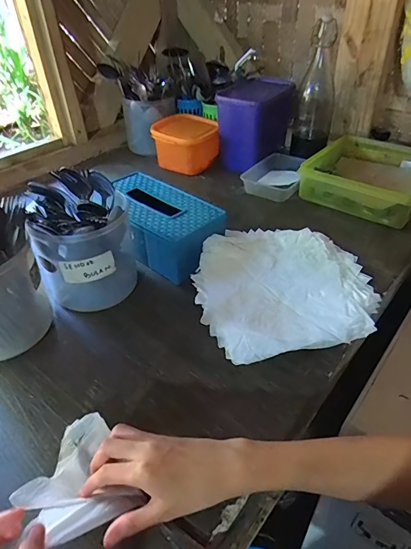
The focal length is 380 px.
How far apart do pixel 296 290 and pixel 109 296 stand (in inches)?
10.88

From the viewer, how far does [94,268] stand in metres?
0.517

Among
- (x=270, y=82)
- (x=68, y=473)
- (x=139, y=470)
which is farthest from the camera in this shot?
(x=270, y=82)

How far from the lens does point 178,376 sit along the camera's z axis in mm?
478

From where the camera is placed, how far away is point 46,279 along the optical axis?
54.8 centimetres

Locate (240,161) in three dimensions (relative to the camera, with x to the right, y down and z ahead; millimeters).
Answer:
(84, -270, 909)

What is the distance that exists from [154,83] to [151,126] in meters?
0.162

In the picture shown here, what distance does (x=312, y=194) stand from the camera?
0.797 meters

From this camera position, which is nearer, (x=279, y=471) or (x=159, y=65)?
(x=279, y=471)

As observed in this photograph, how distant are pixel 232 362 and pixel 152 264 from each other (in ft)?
0.789

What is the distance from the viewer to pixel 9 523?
28.6 centimetres

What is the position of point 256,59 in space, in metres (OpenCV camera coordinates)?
(0.144, -0.603, 1.070)

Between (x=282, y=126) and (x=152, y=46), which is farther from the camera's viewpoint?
(x=152, y=46)

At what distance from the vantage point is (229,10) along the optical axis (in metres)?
1.056

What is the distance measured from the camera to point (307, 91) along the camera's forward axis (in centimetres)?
90.0

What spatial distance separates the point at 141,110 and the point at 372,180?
57.6 cm

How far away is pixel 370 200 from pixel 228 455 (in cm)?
56.6

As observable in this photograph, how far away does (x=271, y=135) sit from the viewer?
1.021m

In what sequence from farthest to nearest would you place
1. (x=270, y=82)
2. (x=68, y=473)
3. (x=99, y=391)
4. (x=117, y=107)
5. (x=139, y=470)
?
(x=117, y=107)
(x=270, y=82)
(x=99, y=391)
(x=68, y=473)
(x=139, y=470)

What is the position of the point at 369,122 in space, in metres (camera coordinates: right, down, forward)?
(0.403, -0.373, 0.932)

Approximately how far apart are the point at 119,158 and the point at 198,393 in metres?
0.792

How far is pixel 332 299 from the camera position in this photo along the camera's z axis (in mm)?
511

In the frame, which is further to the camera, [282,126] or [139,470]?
[282,126]
